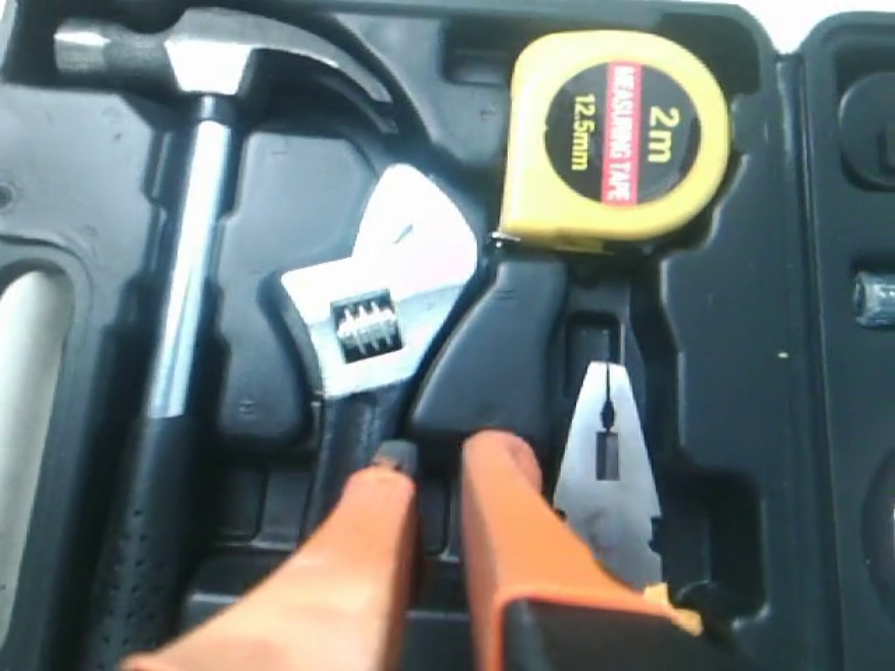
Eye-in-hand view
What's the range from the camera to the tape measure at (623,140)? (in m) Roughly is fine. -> The tape measure at (623,140) sits about 0.17 m away.
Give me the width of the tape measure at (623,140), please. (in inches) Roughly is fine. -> It's about 2 in across.
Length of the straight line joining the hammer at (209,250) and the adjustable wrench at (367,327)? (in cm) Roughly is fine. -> About 4 cm apart.
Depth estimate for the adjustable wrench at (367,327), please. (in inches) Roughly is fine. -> The camera is 7 in from the adjustable wrench at (367,327).
